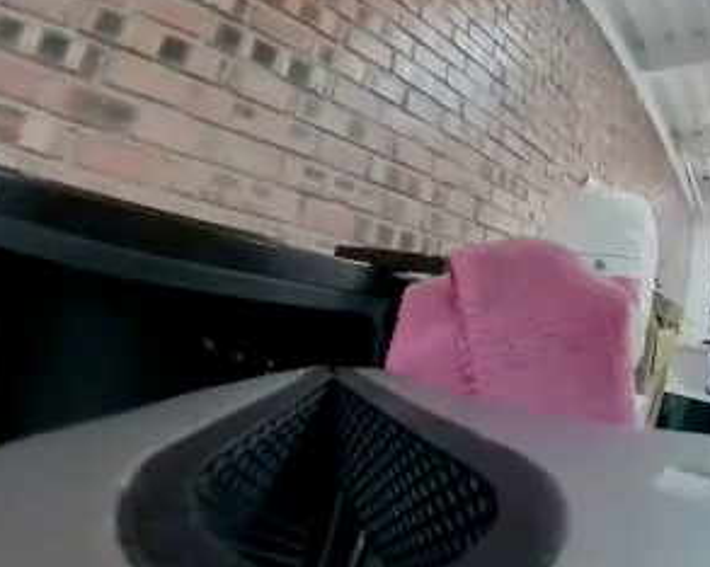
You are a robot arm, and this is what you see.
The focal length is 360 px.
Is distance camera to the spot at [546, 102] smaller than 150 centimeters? Yes.
